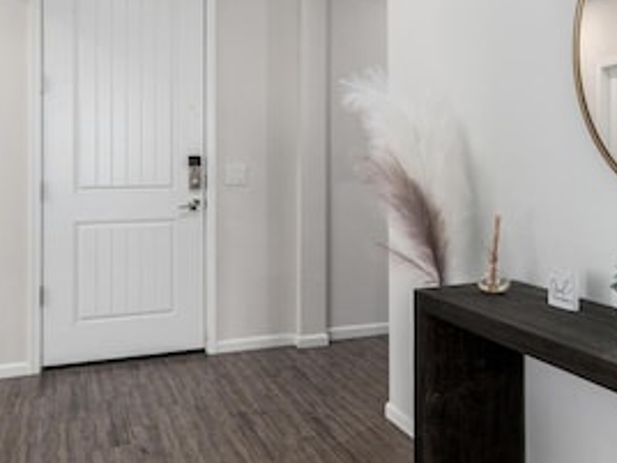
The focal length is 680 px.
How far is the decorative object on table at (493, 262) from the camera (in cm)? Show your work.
Edges: (494, 215), (494, 294)
Physical span ≈ 24.2 cm
Span in pixels = 294 - 215 = 79 px
Distance from the camera = focal length * physical span / span in pixels = 680 * 24.2 / 79 = 208.3 cm
